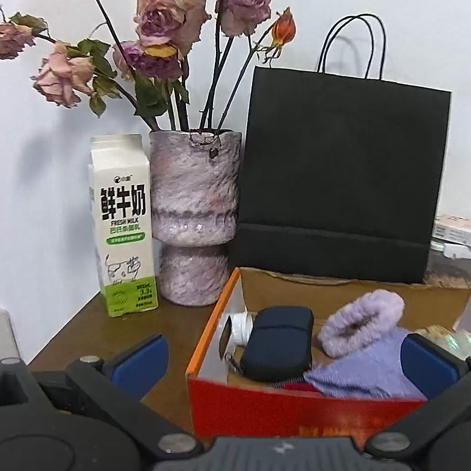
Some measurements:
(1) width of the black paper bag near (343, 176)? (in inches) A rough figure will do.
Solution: Just about 10 in.
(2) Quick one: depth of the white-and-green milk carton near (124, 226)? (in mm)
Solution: Roughly 416 mm.
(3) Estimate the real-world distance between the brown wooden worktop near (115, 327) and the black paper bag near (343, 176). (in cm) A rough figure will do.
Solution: roughly 34 cm
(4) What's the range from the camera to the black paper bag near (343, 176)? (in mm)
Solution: Estimated at 433 mm.
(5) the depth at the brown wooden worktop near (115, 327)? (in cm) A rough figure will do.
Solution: Estimated at 42 cm.
